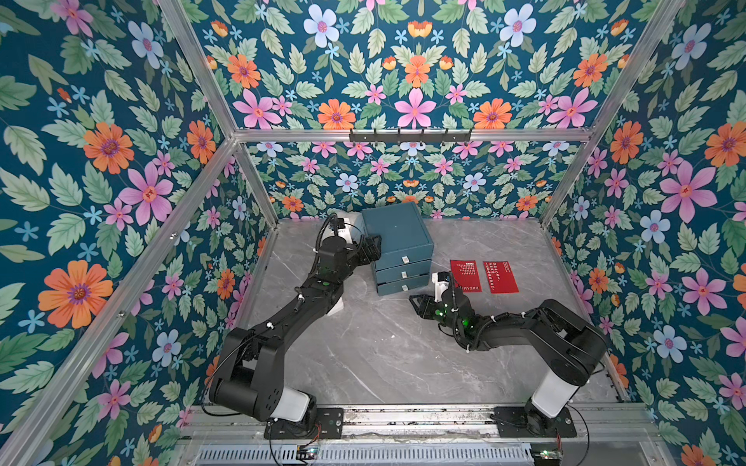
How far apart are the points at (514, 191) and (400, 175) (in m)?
0.464
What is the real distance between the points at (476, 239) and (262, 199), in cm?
88.3
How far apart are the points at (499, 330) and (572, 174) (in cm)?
76.8
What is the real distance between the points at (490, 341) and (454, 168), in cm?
66.4
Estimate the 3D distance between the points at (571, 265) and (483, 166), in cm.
51.4
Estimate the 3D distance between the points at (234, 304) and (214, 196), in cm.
37.1
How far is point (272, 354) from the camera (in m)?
0.434
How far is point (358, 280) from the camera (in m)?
1.046
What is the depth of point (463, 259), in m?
1.085
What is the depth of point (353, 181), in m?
1.112
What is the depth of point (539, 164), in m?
1.057
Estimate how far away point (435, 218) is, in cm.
126.4
